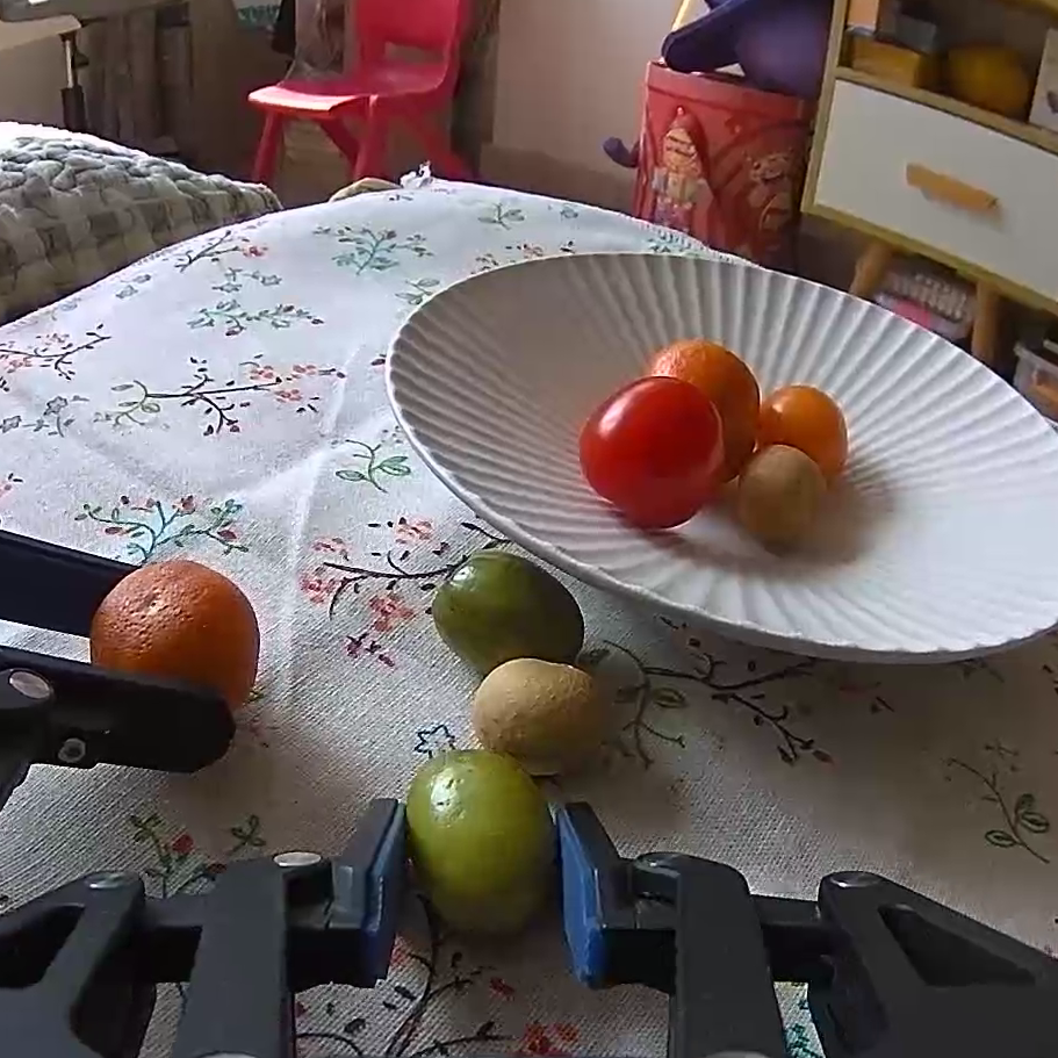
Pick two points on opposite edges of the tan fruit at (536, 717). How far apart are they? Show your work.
Real span ≈ 2.7 cm
Opposite edges: (470, 717), (607, 717)
Span in the image = 607 - 470 = 137 px
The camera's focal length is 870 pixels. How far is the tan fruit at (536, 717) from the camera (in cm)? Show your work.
Distance = focal length * real span / span in the image = 870 * 2.7 / 137 = 17.1 cm
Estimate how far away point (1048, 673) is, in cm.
20.6
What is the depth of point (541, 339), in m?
0.267
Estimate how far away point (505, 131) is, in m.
1.526
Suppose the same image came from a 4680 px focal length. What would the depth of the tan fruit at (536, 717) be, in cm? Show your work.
Distance = focal length * real span / span in the image = 4680 * 2.7 / 137 = 92.2 cm
